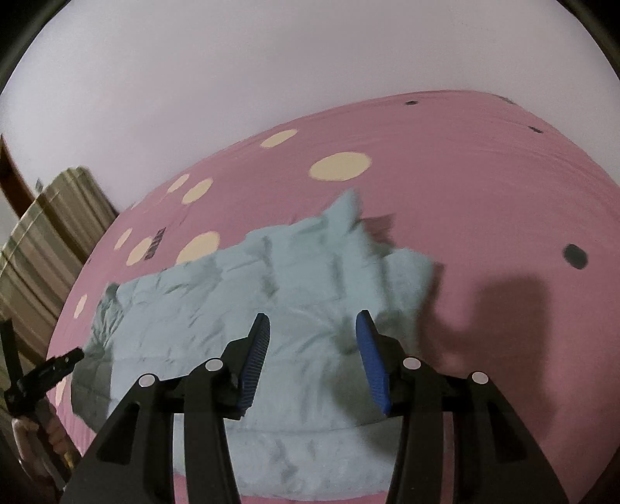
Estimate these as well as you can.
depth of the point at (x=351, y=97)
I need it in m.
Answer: 0.615 metres
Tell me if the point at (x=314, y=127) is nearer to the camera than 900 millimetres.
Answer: yep
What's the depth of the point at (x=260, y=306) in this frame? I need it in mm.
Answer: 222 millimetres
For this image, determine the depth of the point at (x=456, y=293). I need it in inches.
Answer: 6.7 inches
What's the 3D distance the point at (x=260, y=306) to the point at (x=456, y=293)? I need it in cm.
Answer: 17.7 centimetres
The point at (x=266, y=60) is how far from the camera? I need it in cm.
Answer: 52.6 centimetres
